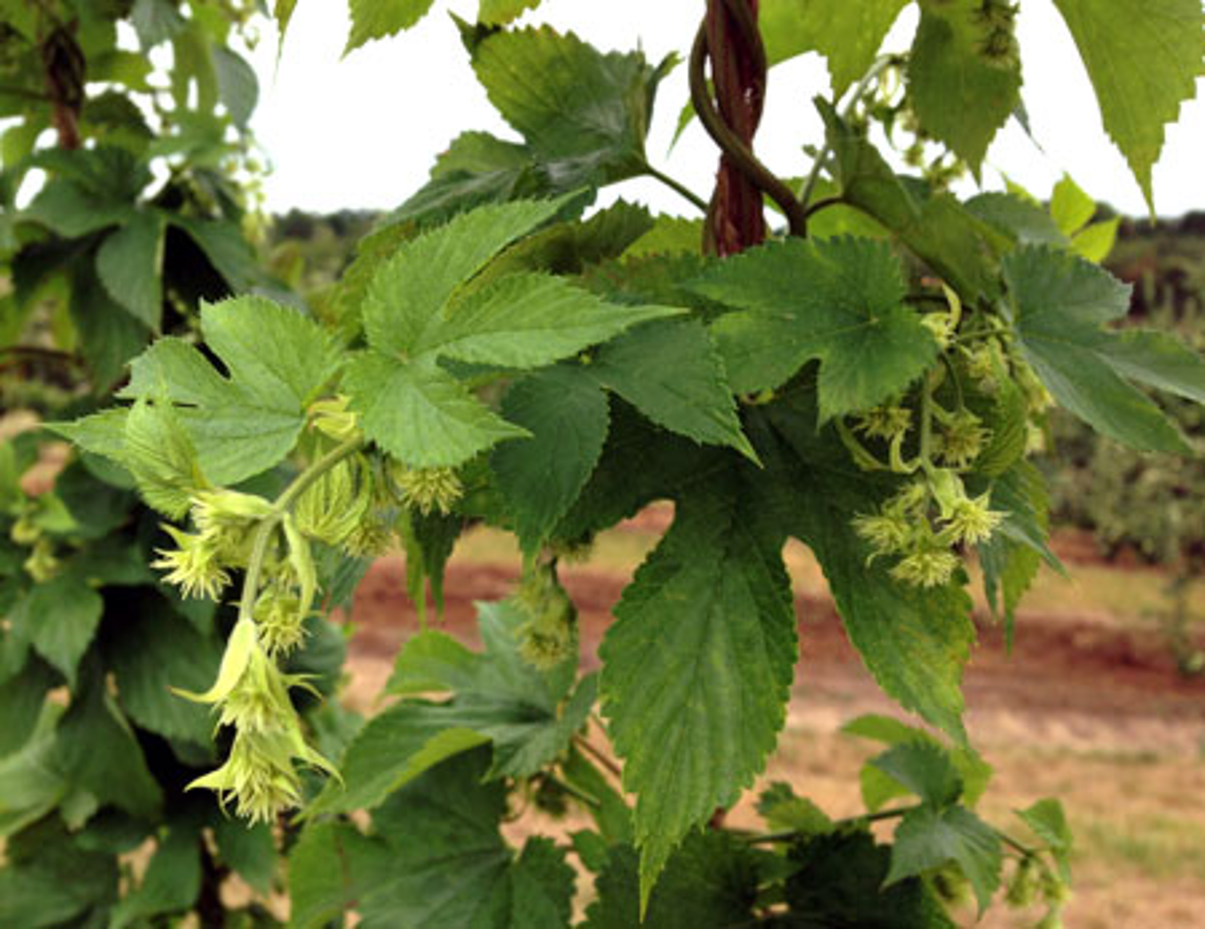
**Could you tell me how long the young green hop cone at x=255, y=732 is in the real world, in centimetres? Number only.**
3.5

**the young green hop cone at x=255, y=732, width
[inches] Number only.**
0.9

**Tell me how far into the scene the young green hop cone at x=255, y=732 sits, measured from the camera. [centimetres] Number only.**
29.9

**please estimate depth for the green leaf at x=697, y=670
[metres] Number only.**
0.384

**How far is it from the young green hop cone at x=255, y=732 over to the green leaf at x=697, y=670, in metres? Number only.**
0.117

